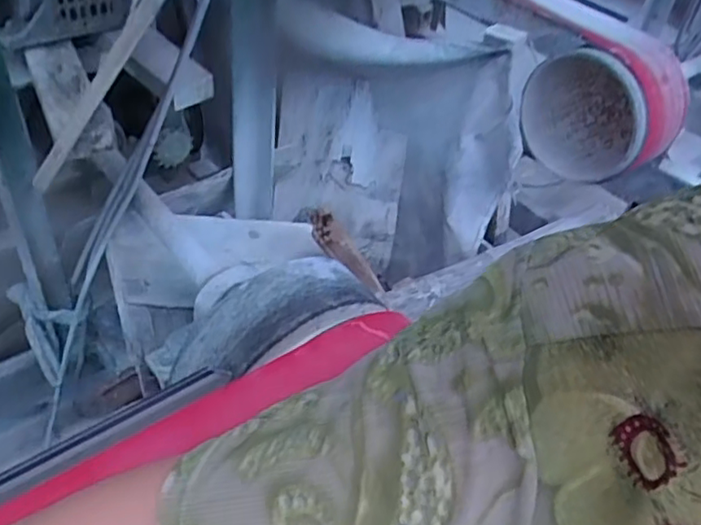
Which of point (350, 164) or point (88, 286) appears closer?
point (88, 286)

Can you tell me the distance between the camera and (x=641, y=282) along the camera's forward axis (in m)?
0.186

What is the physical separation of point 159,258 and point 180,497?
741 mm

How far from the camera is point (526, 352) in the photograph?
19.1 centimetres

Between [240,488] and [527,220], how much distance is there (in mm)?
1753

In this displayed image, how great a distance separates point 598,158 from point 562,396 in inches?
53.31

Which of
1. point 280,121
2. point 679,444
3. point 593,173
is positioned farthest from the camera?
point 280,121

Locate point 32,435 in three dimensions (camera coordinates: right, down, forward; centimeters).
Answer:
(-67.3, 36.8, 134.4)

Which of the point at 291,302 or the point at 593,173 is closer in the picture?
the point at 291,302

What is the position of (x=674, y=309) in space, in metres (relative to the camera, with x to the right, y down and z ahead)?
(0.088, 0.013, 0.177)

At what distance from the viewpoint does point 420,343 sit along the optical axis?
22.9cm

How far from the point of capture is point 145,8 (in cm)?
54.6

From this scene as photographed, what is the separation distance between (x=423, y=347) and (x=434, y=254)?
1.369 meters

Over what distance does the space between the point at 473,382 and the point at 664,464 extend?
0.185 feet

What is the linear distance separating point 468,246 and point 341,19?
1.952ft

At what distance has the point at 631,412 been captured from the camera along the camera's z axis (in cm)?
18.7

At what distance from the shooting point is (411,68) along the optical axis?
140.9cm

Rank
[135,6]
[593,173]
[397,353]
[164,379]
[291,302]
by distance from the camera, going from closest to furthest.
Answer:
1. [397,353]
2. [135,6]
3. [291,302]
4. [164,379]
5. [593,173]

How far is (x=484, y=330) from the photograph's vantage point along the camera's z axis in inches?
8.02

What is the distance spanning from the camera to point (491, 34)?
1.337 meters

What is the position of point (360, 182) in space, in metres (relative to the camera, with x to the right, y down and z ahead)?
(0.024, -0.197, 1.578)

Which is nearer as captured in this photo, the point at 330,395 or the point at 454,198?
the point at 330,395

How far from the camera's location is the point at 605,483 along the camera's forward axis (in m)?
0.196
